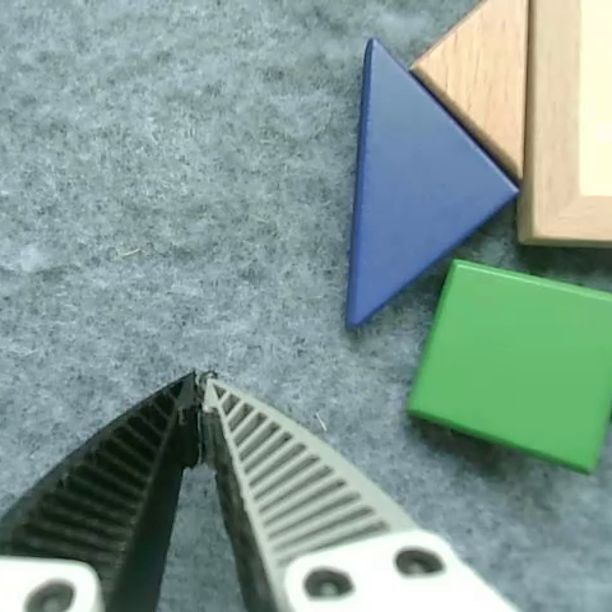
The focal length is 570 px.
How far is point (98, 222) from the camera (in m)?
0.14
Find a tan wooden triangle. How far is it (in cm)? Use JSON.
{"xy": [473, 69], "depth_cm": 12.5}
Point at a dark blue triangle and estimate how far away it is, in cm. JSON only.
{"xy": [427, 185], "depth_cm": 12.4}
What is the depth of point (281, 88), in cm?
13.7
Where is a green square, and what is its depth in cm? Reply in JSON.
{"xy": [524, 353], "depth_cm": 11.5}
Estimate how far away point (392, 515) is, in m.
0.08
